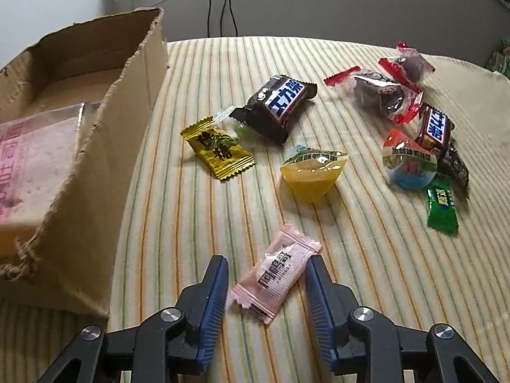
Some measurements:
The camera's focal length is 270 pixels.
Input: Quick one: in the image, is the cardboard box at [108, 59] right of the pink sachet or left of it?
Output: left
Input: Horizontally in the image, is the cardboard box at [108, 59] on the left or the right of the yellow candy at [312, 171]?
Output: left
Input: To be placed on the pink sachet, does the yellow candy have to go down or up in the frame?
Output: down
Input: Is the pink sachet too wide to go between the gripper's fingers at their full opening of 29 mm? (yes/no)
Output: no
